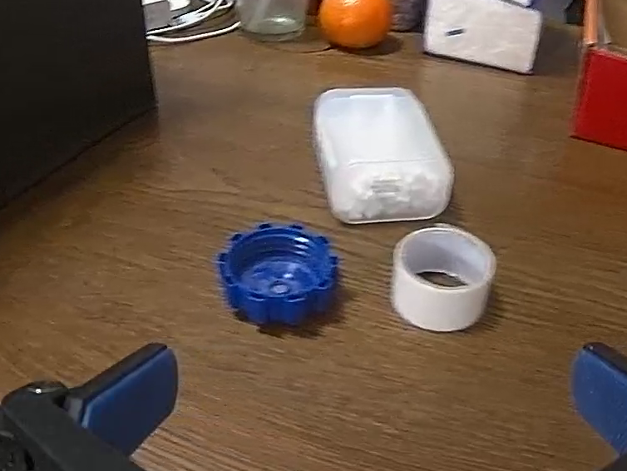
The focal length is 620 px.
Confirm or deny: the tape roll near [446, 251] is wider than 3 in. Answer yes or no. No
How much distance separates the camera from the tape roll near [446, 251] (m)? 0.297 m
